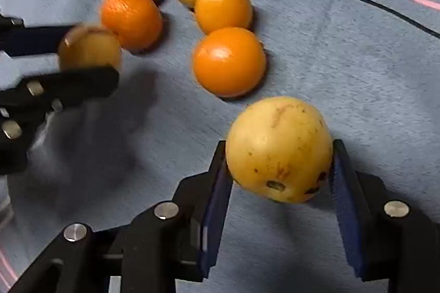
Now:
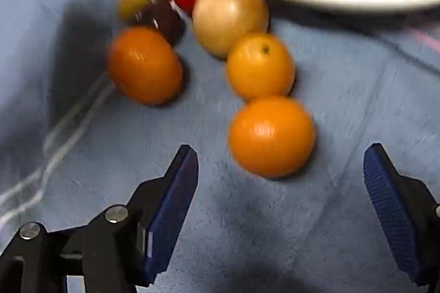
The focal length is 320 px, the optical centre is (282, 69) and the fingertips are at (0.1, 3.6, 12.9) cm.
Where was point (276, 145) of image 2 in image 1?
[231, 65]
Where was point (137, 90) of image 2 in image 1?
[122, 36]
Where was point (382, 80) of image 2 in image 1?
[330, 15]
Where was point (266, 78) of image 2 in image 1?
[223, 12]
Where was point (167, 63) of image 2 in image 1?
[147, 11]
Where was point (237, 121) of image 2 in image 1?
[198, 48]
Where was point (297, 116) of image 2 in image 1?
[249, 41]
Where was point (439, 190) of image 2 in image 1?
[382, 108]
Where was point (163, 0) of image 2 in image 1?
out of view
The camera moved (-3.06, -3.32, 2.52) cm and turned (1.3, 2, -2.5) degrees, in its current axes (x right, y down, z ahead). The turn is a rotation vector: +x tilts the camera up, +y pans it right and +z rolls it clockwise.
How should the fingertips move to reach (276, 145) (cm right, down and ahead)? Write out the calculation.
Match in image 1: (231, 65)
Lens distortion: small
With the camera's turn undone = (231, 65) rotated by (-1.3, -2, 2.5) degrees = (220, 70)
Shift in y = 70 − 145 = -75 px
Pixels from centre = 70 − 69 = 1 px
Depth = (focal length × move down − pixels from centre × move ahead) / shift = (320 × (-3.32) − 1 × 2.52) / (-75) = (-1062.4 − 2.52) / (-75) = -1064.92 / (-75) = 14.2 cm
Right of the camera = (x − centre x) × depth / focal length = (276 − 282) × 14.2 / 320 = -0.3 cm
Down from the camera = (y − centre y) × depth / focal length = (145 − 69) × 14.2 / 320 = 3.4 cm
Offset = (right, down, depth) − fingertips = (-0.3, 3.4, 14.2) − (0.1, 3.6, 12.9) = (-0.4, -0.2, 1.3) cm
Would closing now pinch that exact spot? maybe
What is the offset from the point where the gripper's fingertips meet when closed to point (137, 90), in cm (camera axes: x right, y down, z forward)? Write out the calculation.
Match in image 1: (122, 36)
Lens distortion: too large to triangulate
Depth by eye ≈ 15.8 cm
Right of the camera ≈ -7.8 cm
Down from the camera ≈ 1.1 cm
Offset = (right, down, depth) − fingertips = (-7.8, 1.1, 15.8) − (0.1, 3.6, 12.9) = (-7.9, -2.5, 2.9) cm
Would closing now pinch that exact spot? no
